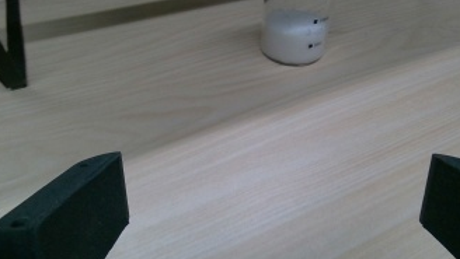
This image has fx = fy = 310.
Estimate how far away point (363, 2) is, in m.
0.435
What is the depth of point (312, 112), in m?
0.261
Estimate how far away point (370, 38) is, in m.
0.359
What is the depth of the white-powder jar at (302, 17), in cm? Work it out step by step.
Actual span ≈ 7.1 cm
Opposite edges: (263, 15), (332, 20)
Span in the image = sqrt((332 - 263)^2 + (20 - 15)^2) = 69 px
Distance = focal length * actual span / span in the image = 310 * 7.1 / 69 = 31.9 cm
